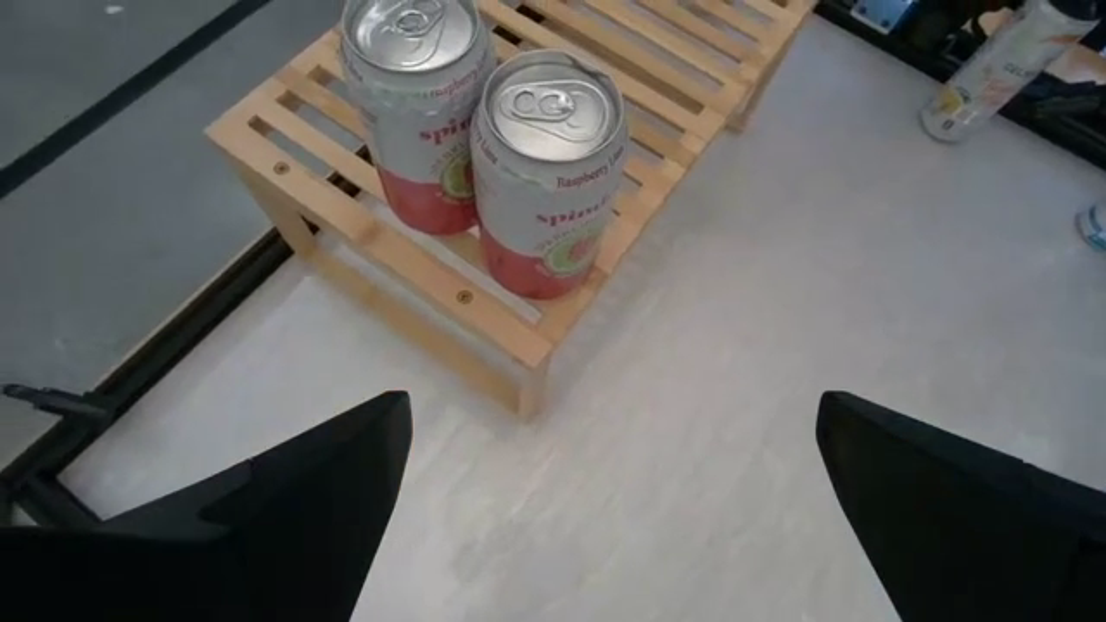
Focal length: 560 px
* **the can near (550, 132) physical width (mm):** 59
